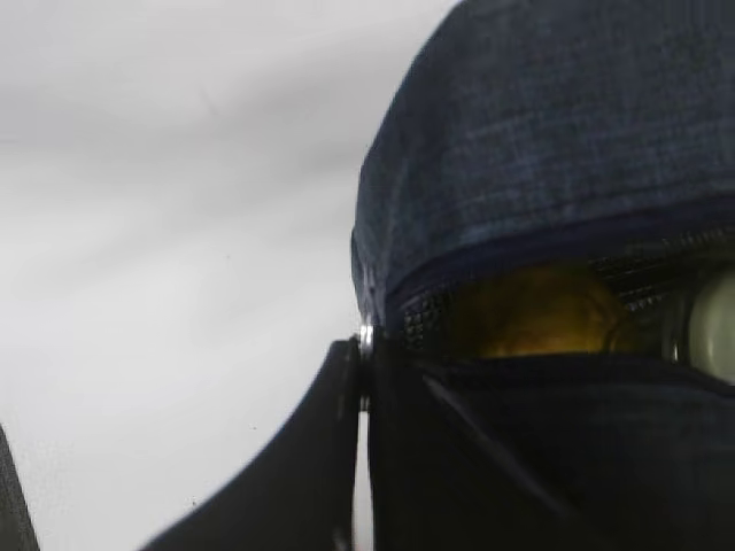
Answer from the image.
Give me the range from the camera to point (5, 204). about 32.4 centimetres
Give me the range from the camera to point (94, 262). about 30.4 centimetres
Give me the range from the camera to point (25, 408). about 26.2 centimetres
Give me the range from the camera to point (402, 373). about 9.8 centimetres
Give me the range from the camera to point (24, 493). about 24.2 centimetres
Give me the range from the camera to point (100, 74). about 38.1 centimetres
